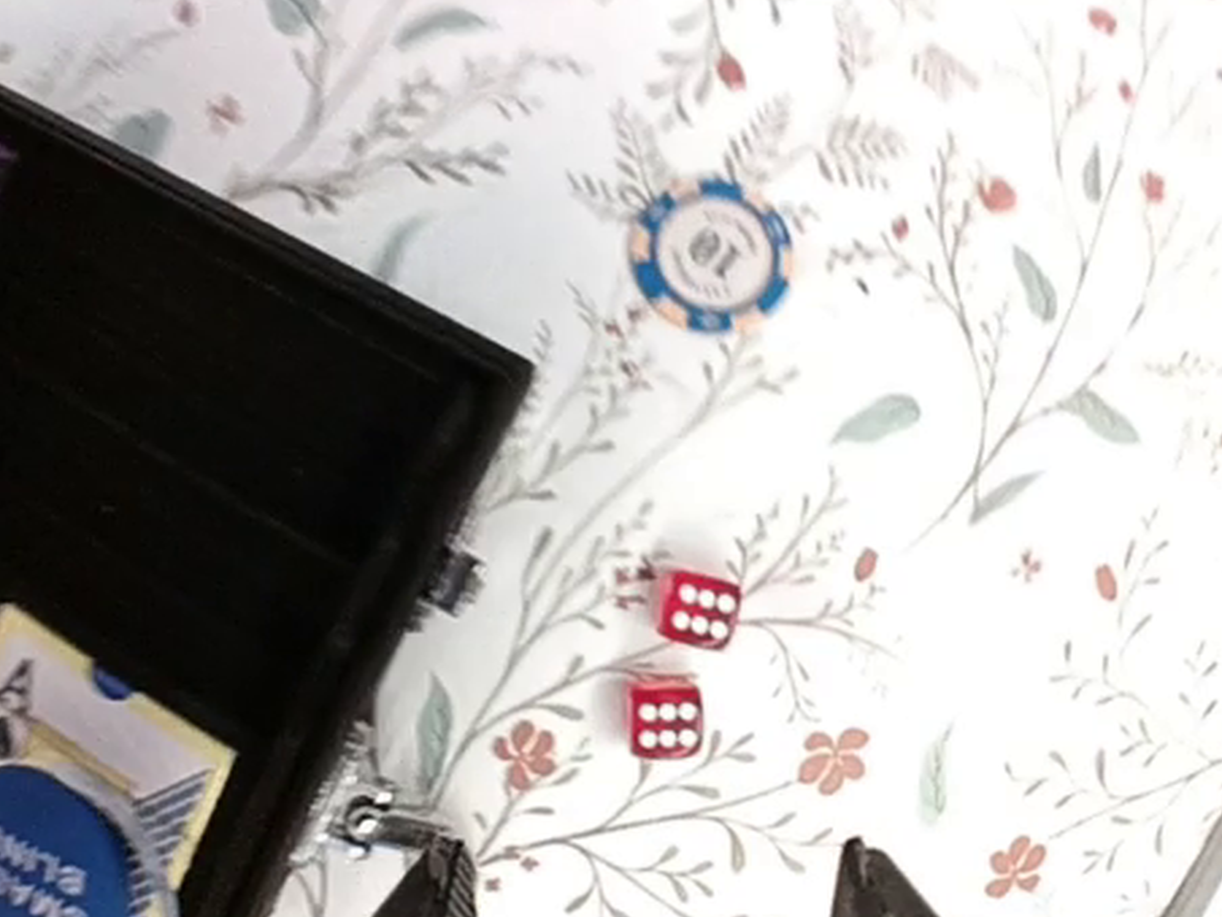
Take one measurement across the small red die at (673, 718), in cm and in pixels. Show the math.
True span: about 1.5 cm
Opposite edges: (631, 718), (701, 718)
Apparent span = 701 - 631 = 70 px
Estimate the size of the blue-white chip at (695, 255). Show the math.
True span: about 4.0 cm
Opposite edges: (631, 255), (793, 255)
Apparent span = 793 - 631 = 162 px
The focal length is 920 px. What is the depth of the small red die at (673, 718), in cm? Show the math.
Distance = focal length * true span / apparent span = 920 * 1.5 / 70 = 19.7 cm
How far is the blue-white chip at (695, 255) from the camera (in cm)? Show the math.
Distance = focal length * true span / apparent span = 920 * 4.0 / 162 = 22.7 cm
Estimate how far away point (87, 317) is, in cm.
19.1
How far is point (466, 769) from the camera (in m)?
0.201
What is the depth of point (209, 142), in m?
0.213
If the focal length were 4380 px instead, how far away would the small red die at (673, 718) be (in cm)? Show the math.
Distance = focal length * true span / apparent span = 4380 * 1.5 / 70 = 93.9 cm
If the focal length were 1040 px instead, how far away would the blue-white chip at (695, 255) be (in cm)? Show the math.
Distance = focal length * true span / apparent span = 1040 * 4.0 / 162 = 25.7 cm
